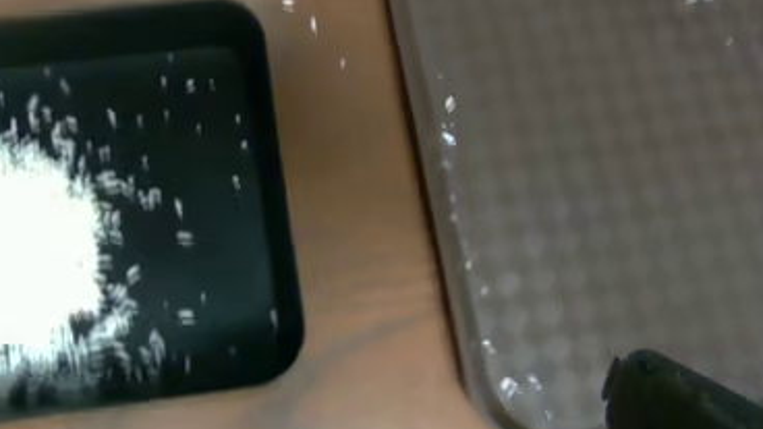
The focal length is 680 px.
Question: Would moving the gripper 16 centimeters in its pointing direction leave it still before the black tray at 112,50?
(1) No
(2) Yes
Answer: 2

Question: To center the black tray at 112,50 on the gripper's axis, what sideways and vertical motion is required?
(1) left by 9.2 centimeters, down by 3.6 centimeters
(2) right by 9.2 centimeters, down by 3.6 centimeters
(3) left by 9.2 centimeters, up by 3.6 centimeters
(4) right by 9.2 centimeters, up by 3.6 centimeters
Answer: 1

